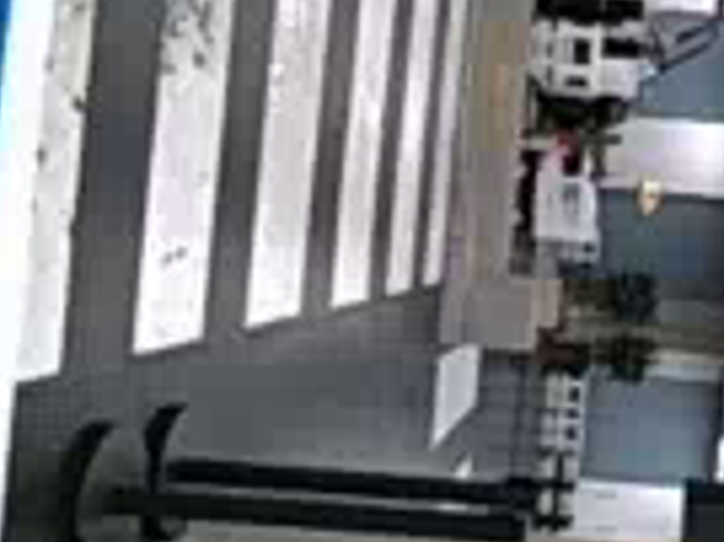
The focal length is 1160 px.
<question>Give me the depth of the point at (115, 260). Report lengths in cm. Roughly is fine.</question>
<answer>About 245 cm.</answer>
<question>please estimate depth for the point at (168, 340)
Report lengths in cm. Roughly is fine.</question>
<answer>About 277 cm.</answer>
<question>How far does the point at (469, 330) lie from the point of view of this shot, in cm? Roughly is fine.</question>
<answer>About 672 cm.</answer>
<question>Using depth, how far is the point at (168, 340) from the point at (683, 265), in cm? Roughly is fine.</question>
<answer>About 787 cm.</answer>
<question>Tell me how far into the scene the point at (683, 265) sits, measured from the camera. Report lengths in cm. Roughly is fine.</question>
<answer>About 995 cm.</answer>
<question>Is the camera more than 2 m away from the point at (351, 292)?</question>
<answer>Yes.</answer>
